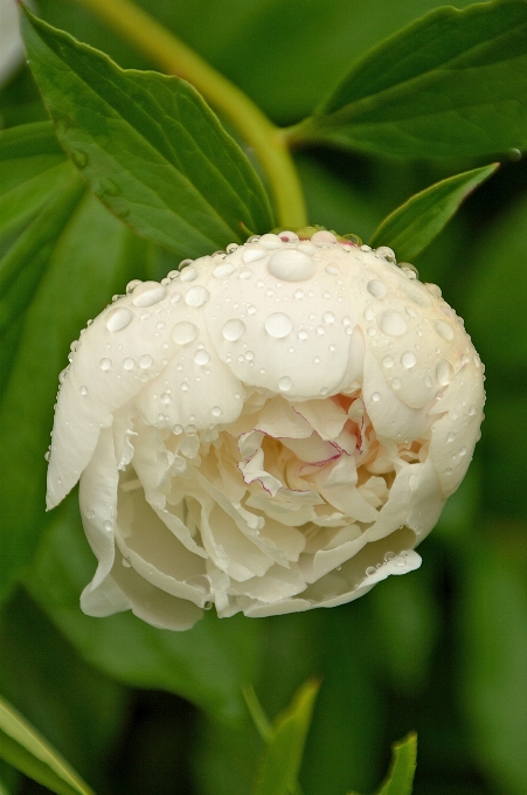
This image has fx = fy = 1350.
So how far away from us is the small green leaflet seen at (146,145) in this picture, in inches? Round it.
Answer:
10 in.
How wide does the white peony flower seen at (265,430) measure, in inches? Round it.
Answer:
Maybe 3 in.
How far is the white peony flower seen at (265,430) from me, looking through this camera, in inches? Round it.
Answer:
Approximately 10 in.
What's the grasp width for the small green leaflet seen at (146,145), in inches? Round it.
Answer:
I'd say 1 in.
